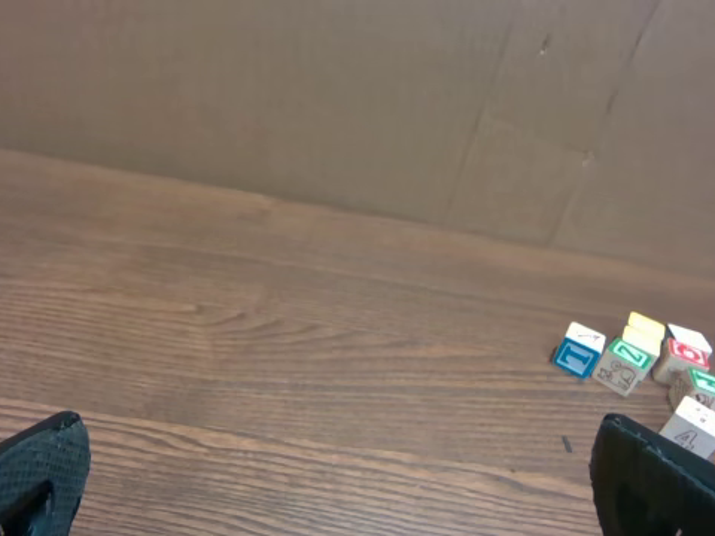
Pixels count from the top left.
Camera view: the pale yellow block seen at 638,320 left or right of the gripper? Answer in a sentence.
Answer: To grasp the pale yellow block seen at 638,320, the jaws have to slide right.
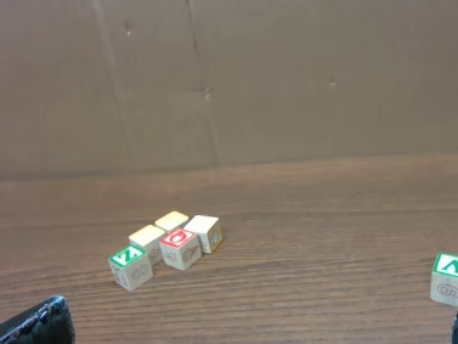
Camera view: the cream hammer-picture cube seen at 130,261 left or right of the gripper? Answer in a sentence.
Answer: To grasp the cream hammer-picture cube seen at 130,261, the jaws have to slide left.
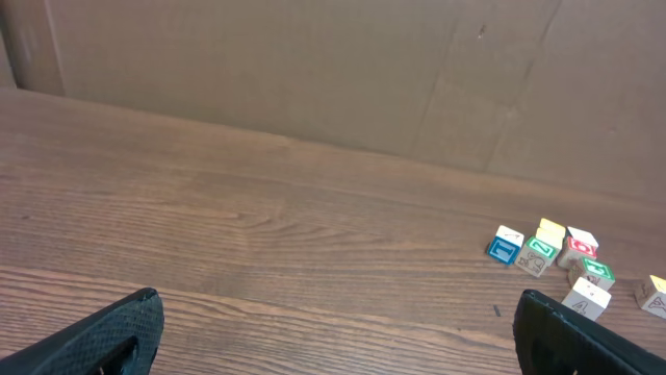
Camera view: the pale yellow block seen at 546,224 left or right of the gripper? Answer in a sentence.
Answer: To grasp the pale yellow block seen at 546,224, the jaws have to slide right.
